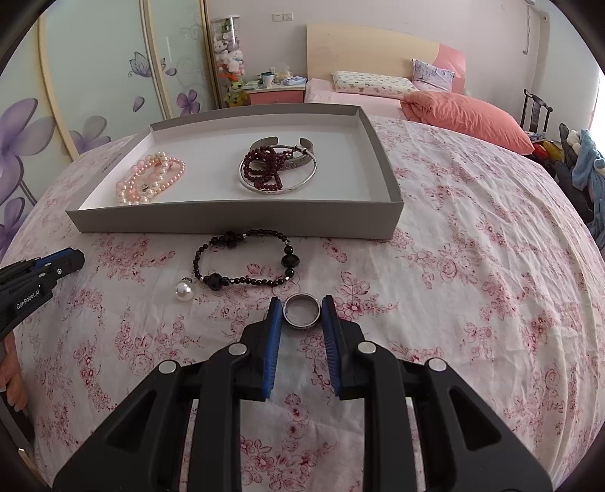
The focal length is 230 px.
Operator: depth of the grey tray located at column 234, row 223
[meters]
Don't guess: give "None" if it isn't shown.
Robot: 0.152 m
Operator: am i right that the surface at column 497, row 197 is further from camera than the surface at column 202, row 213
(Y/N)
Robot: Y
Operator: Guess how far the surface at column 303, row 405 is from the lens. [meters]
Robot: 0.094 m
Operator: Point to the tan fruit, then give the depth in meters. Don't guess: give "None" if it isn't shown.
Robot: None
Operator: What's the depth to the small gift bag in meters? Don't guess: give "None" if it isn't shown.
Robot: None
Operator: Any white pearl drop in view? (Y/N)
Robot: Y
